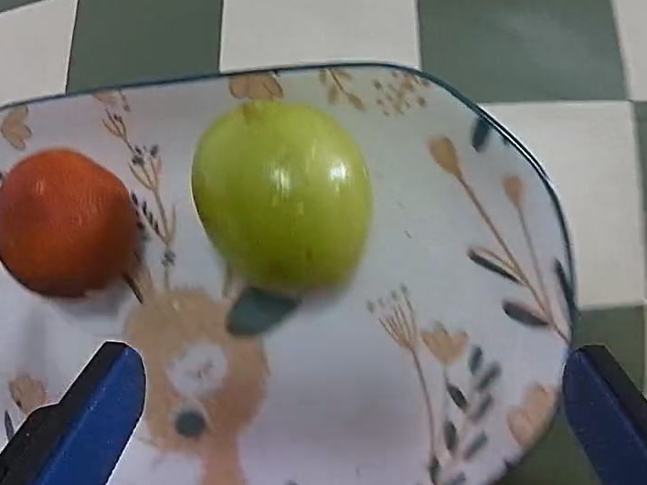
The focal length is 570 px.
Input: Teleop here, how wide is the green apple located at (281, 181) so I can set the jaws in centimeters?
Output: 5.3 centimeters
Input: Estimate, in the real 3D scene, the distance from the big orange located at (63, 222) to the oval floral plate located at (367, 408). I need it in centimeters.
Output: Straight line: 12.0 centimeters.
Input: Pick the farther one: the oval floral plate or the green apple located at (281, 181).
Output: I'd go with the oval floral plate.
